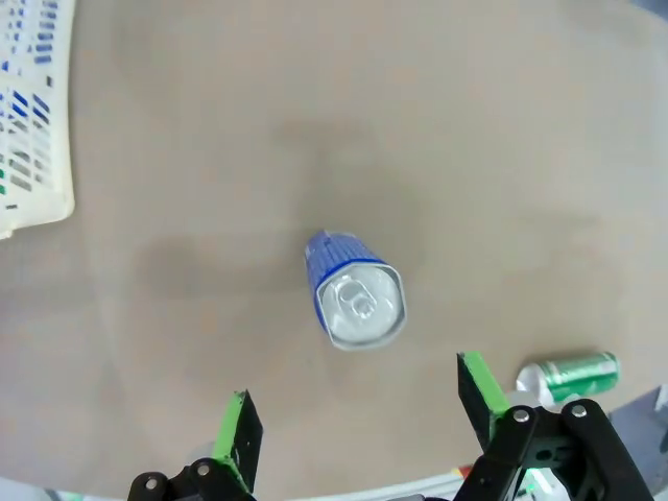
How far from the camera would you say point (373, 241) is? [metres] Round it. approximately 0.34 metres
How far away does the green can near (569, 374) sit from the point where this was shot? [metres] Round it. approximately 0.36 metres
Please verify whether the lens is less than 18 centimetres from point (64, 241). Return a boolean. false
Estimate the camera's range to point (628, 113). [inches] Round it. approximately 14 inches
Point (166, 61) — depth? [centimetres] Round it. approximately 28 centimetres
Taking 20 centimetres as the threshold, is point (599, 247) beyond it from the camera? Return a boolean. true
